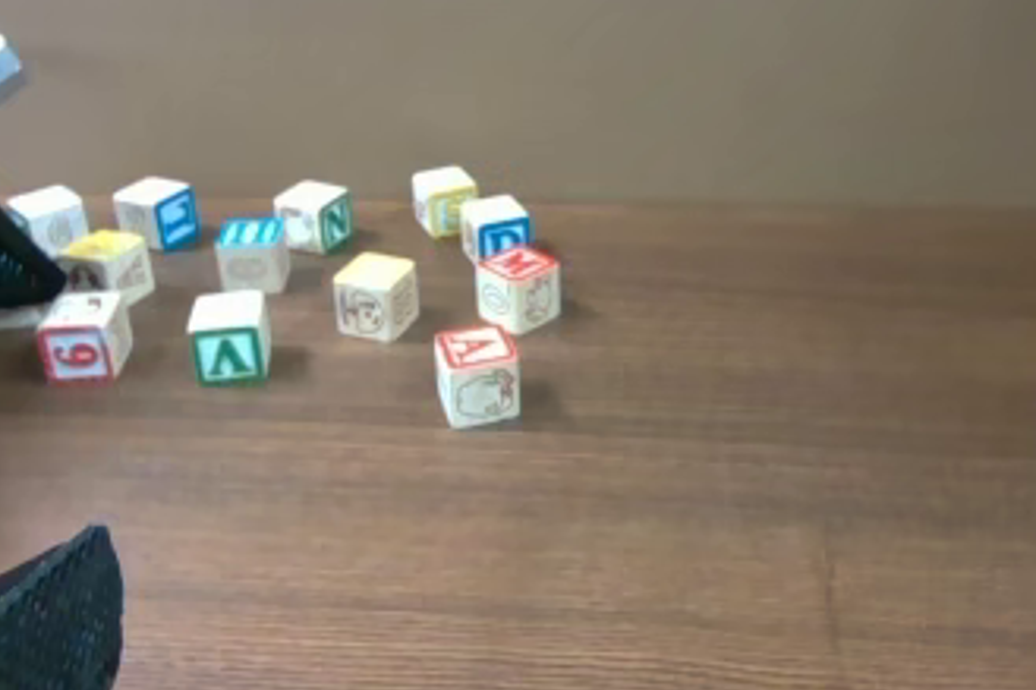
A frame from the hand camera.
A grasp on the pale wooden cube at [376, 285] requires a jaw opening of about 39 mm.
